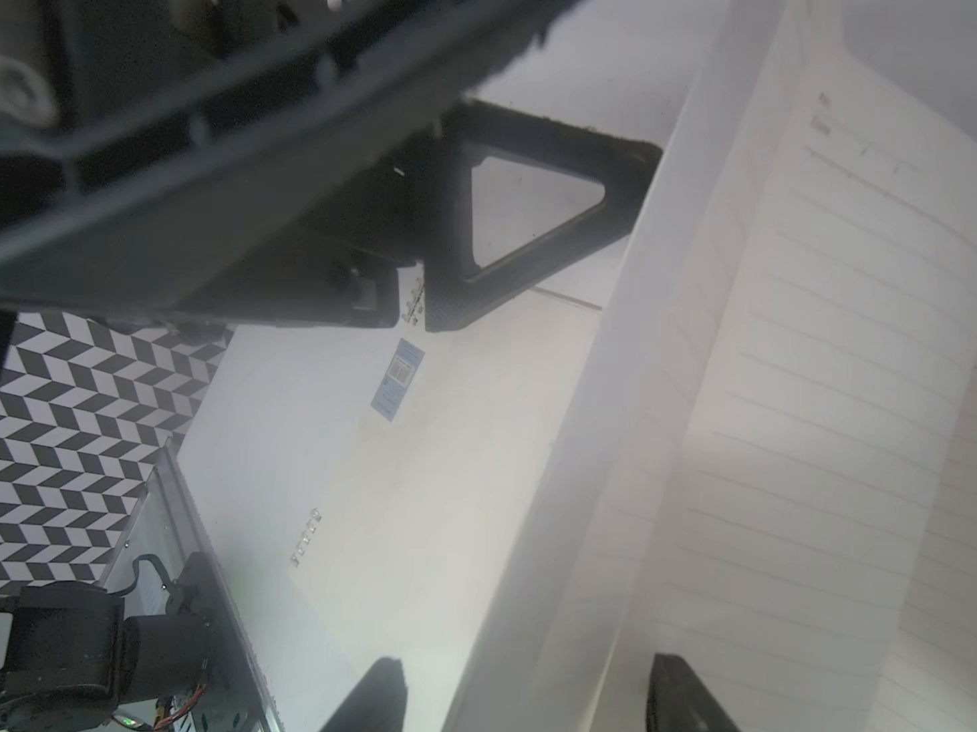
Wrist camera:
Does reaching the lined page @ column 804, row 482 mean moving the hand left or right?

Right.

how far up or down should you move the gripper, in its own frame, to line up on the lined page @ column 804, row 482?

Up by 27 millimeters.

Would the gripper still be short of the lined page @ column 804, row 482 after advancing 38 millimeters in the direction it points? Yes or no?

No.

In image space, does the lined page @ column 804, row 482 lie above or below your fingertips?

Above.

